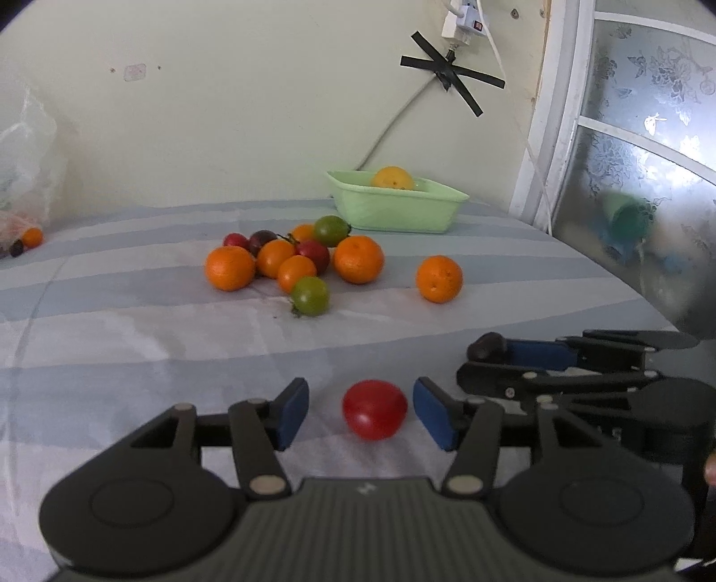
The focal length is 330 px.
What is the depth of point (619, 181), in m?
0.48
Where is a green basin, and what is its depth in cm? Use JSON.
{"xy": [396, 206], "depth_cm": 37.5}
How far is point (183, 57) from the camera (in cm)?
31.8
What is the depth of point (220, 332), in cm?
20.2
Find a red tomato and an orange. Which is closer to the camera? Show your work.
Red tomato: at (374, 408), depth ≈ 14.1 cm
Orange: at (392, 178), depth ≈ 45.8 cm
Depths: 14.1 < 45.8
Answer: red tomato
